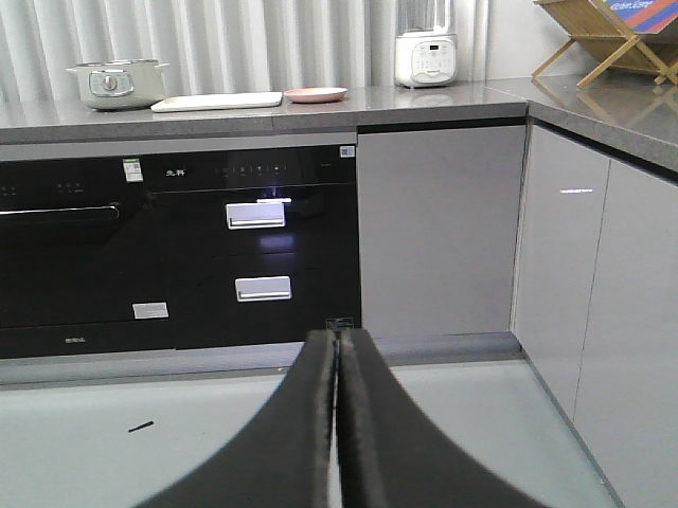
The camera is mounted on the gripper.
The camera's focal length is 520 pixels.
The straight-line distance between the surface at (501, 424) and the surface at (32, 165) is 1.43 m.
Along the camera's viewing axis, the surface at (501, 424) is 1.42 m out.
When the surface at (63, 358) and the surface at (32, 165) are compared by distance to the camera, the closer is the surface at (32, 165).
The z-distance from the camera to the surface at (141, 17) is 1.89 m.
The surface at (504, 297) sits deeper in the scene than the surface at (57, 471), by 0.27 m.
